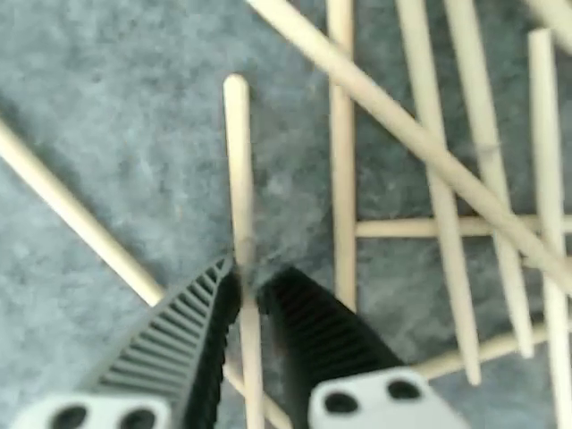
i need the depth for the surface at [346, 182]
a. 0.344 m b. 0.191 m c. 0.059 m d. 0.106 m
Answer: d. 0.106 m
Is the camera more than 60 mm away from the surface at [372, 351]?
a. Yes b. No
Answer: a. Yes
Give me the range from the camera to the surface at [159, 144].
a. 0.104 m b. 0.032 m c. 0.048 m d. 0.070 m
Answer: a. 0.104 m
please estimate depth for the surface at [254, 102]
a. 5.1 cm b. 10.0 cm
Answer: b. 10.0 cm
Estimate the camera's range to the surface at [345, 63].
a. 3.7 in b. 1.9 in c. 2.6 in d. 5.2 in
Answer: a. 3.7 in
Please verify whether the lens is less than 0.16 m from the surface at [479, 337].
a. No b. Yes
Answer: b. Yes
